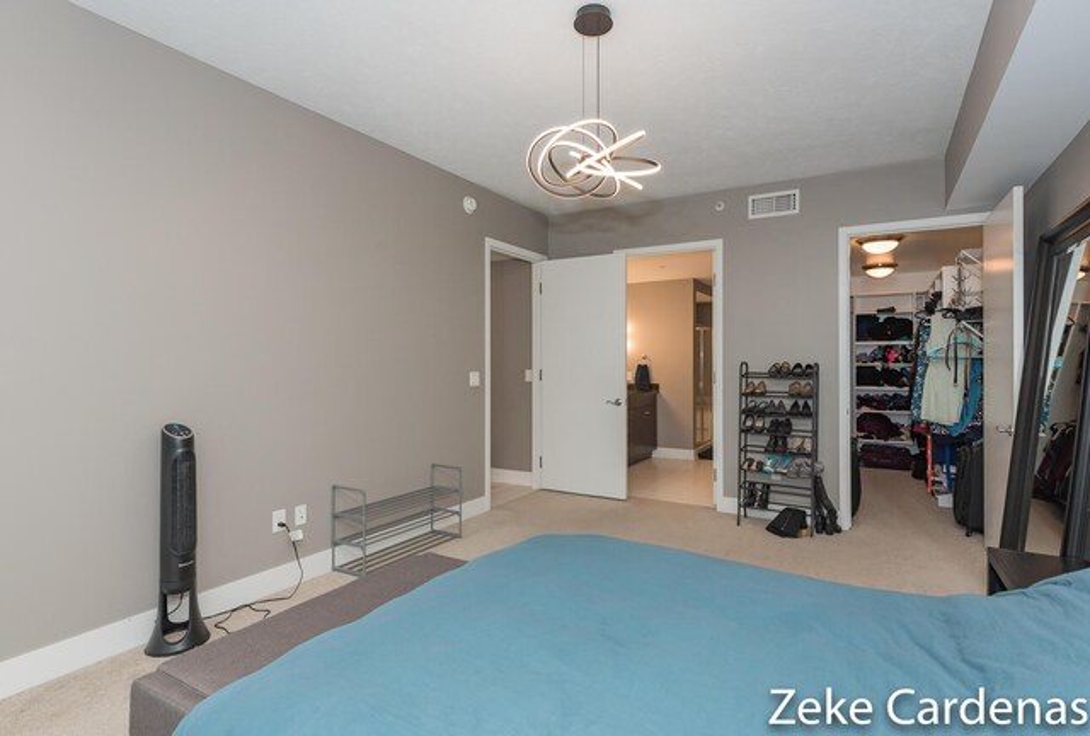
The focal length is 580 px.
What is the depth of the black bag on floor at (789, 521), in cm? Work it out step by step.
Edge pixels: (765, 527), (807, 527)
Real span ≈ 31.0 cm
Span in pixels = 807 - 765 = 42 px
Depth = focal length * real span / span in pixels = 580 * 31.0 / 42 = 428.1 cm
